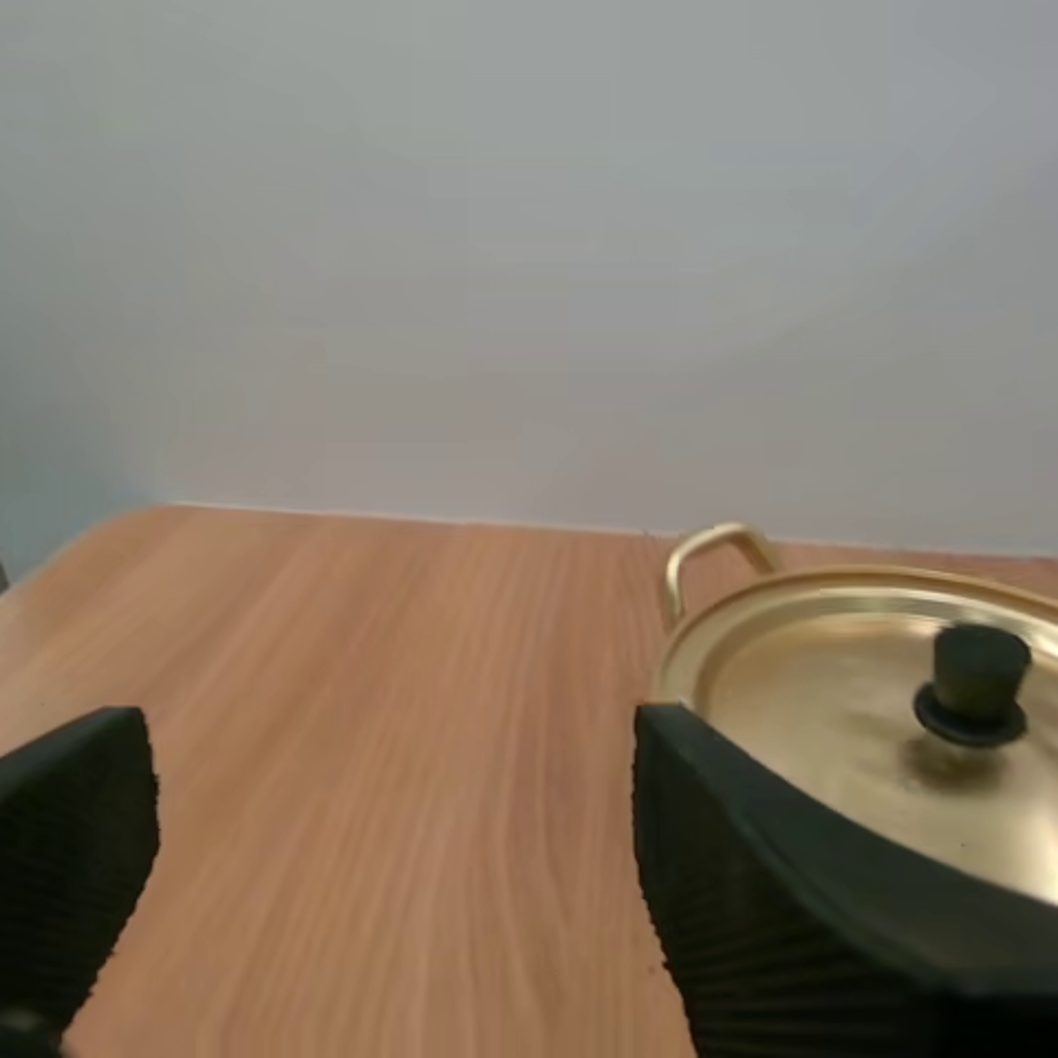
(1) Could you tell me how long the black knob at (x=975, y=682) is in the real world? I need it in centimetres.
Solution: 3 centimetres
